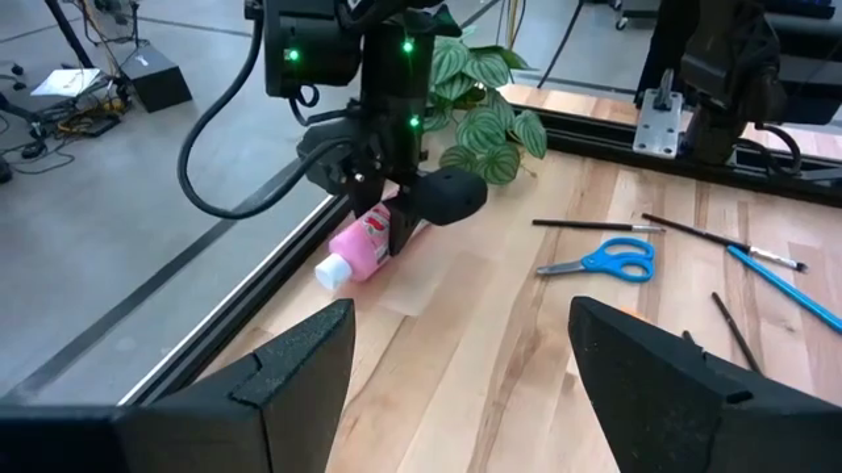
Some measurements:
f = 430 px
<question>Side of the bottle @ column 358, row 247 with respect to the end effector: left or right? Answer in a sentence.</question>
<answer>To bring the tool in line with the bottle @ column 358, row 247, nudge it left.</answer>
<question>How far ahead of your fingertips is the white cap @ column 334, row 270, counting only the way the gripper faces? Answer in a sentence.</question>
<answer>Measured along the approach axis, the fingertips are short of the white cap @ column 334, row 270 by 25.9 centimetres.</answer>
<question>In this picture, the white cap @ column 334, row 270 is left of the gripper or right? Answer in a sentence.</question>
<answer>For alignment with the white cap @ column 334, row 270, the direction of travel is left.</answer>
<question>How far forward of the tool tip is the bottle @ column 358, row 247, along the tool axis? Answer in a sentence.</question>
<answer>Ignoring sideways offset, the bottle @ column 358, row 247 is ahead of the fingertips along the tool axis by 26.9 centimetres.</answer>
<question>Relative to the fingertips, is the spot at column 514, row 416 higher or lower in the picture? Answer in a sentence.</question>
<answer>In the picture, the spot at column 514, row 416 appears lower than the fingertips.</answer>
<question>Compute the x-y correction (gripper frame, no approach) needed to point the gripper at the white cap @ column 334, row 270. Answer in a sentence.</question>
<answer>In the gripper frame, pointing the fingers straight at the white cap @ column 334, row 270 calls for a shift of 9.3 centimetres to the left and 10.2 centimetres down.</answer>
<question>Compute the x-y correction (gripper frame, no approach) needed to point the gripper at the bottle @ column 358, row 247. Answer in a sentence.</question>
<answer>The sideways and vertical offset from the gripper's axis to the bottle @ column 358, row 247 is 7.2 centimetres to the left and 8.4 centimetres down.</answer>
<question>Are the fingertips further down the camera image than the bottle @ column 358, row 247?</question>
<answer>Yes.</answer>
